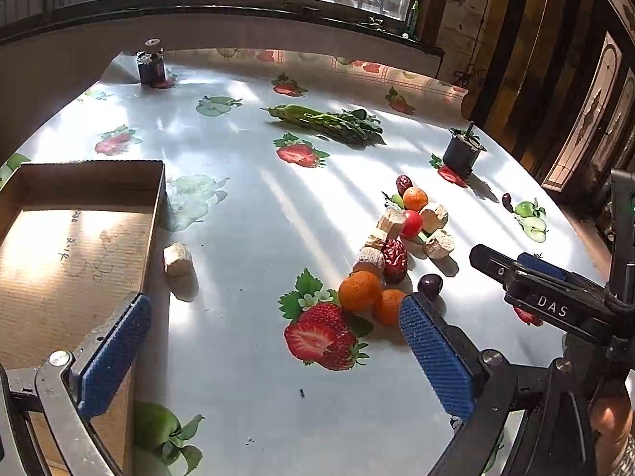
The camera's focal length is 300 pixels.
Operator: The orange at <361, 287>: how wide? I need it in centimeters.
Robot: 3.6cm.
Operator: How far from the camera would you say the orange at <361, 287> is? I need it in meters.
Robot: 0.218m.
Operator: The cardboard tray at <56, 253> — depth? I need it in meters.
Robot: 0.226m.
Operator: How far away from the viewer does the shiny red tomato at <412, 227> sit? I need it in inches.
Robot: 11.7in.
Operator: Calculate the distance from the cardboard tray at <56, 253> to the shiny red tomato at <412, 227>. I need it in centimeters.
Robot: 36.7cm.
